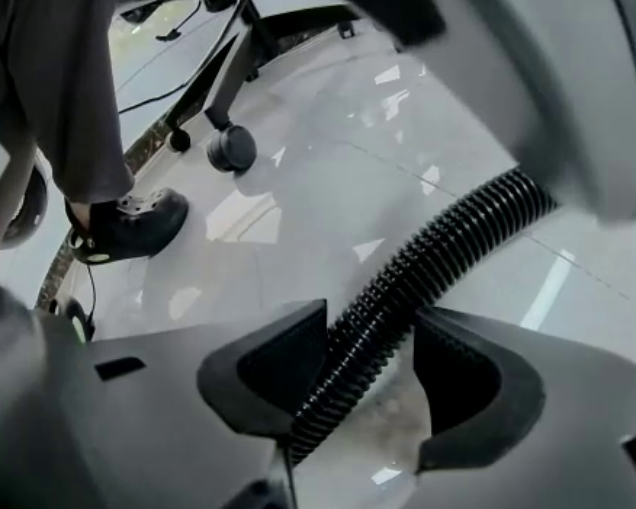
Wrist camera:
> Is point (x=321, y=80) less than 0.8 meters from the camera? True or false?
true
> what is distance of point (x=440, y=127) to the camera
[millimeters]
194
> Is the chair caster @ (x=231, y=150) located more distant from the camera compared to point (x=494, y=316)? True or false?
true
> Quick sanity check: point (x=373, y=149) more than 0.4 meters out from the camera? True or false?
false
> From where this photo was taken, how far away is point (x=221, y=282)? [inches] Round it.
9
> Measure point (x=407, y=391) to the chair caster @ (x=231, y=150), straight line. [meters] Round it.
0.33
